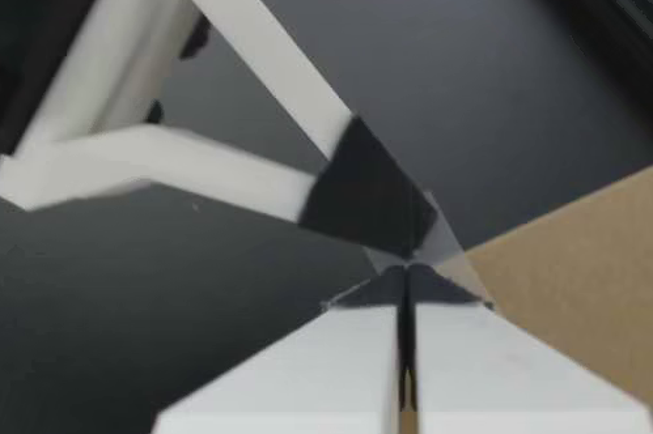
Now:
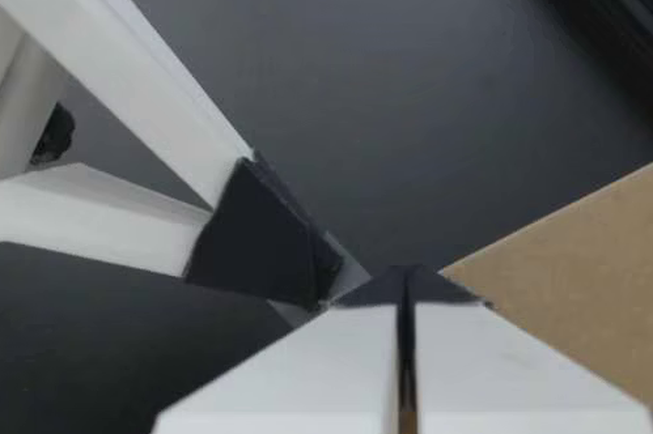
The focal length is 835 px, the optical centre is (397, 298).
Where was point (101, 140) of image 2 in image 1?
hidden
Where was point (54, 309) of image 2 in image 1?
[113, 292]
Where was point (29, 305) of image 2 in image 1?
[90, 288]
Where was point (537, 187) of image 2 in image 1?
[561, 195]
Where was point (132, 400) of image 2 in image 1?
[185, 377]
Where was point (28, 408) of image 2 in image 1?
[88, 381]
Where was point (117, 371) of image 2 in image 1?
[171, 350]
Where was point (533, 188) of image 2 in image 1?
[557, 196]
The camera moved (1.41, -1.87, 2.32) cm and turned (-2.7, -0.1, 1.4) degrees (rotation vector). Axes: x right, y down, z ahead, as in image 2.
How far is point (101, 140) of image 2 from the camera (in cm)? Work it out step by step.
In image 1: hidden, so can't triangulate
Depth by eye ~ 34.2 cm
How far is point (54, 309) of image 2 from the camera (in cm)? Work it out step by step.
In image 1: (113, 292)
Lens distortion: small
Corrected for the turn = (113, 292) rotated by (2.7, 0.1, -1.4) degrees = (114, 260)
Disparity in x = 114 - 54 = 60 px
Pixels from centre = 114 - 397 = -283 px
Depth = (focal length * move right - pixels from centre * move ahead) / disparity = (835 * 1.41 - (-283) * 2.32) / 60 = (1177.35 - (-656.56)) / 60 = 1833.91 / 60 = 30.6 cm
